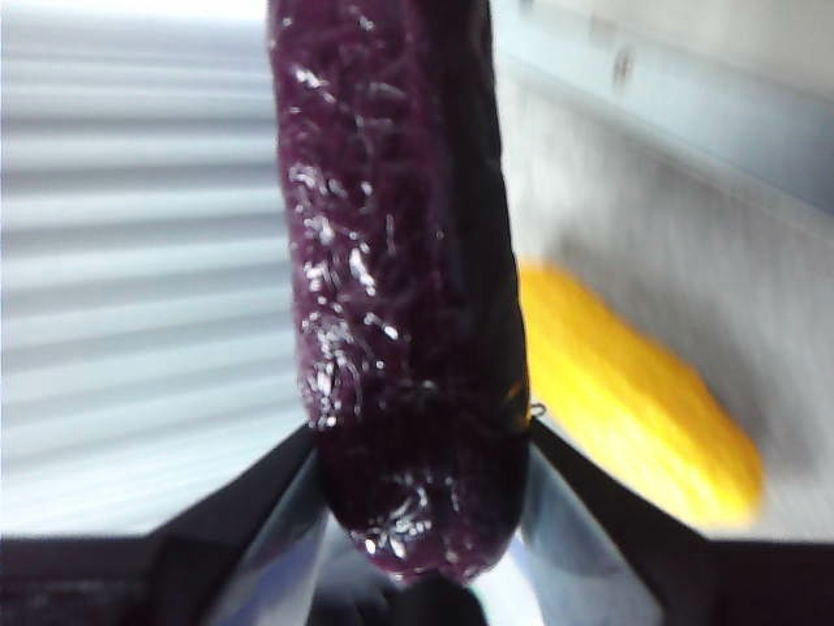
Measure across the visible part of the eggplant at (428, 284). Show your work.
True size ≈ 3.8 cm
Edges: (293, 297), (516, 276)
Apparent size = √((516 - 293)² + (297 - 276)²) = 224 px
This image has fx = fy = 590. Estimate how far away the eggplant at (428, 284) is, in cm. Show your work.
Depth = focal length × true size / apparent size = 590 × 3.8 / 224 = 10.0 cm
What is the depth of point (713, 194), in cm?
20.1
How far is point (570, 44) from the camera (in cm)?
25.2
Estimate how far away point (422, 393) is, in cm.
9.7
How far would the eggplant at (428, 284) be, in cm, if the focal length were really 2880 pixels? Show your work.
Depth = focal length × true size / apparent size = 2880 × 3.8 / 224 = 48.9 cm
